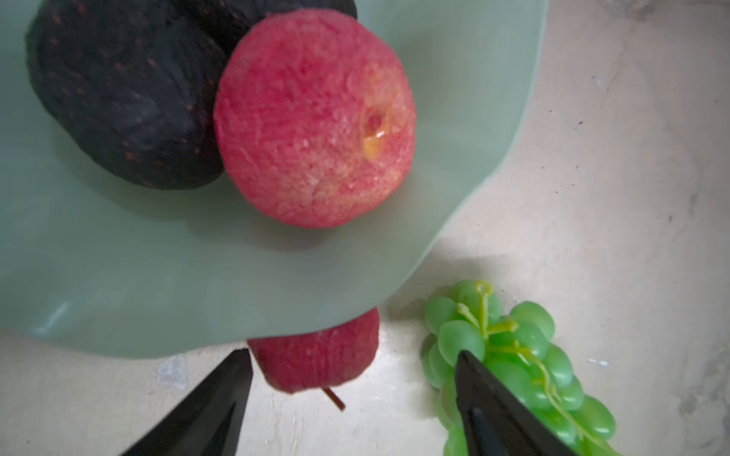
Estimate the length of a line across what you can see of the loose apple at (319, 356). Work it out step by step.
Real size ≈ 4.5 cm
Edges: (261, 371), (379, 341)
Apparent size = √((379 - 261)² + (371 - 341)²) = 122 px
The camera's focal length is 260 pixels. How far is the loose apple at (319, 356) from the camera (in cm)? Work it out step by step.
Distance = focal length · real size / apparent size = 260 · 4.5 / 122 = 9.6 cm
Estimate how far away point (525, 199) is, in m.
0.157
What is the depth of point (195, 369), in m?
0.134
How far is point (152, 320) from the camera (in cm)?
7.9
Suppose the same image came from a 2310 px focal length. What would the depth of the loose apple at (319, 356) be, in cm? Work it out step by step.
Distance = focal length · real size / apparent size = 2310 · 4.5 / 122 = 85.2 cm
